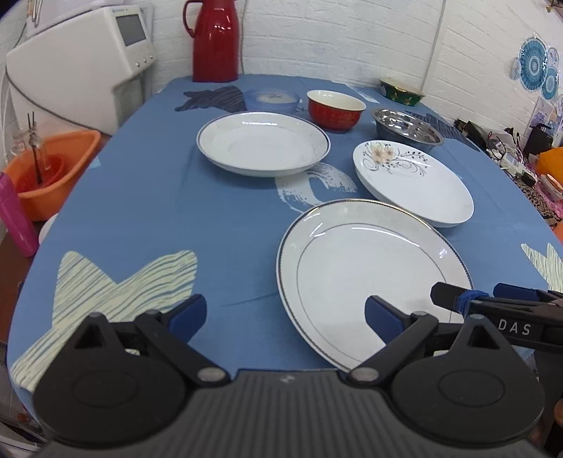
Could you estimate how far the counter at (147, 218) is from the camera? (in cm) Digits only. 24.4
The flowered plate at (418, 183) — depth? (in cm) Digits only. 34.9
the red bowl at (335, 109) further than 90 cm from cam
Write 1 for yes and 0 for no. 0
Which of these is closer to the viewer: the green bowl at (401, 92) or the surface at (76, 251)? surface at (76, 251)
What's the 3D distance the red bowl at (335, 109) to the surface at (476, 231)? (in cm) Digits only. 28.4
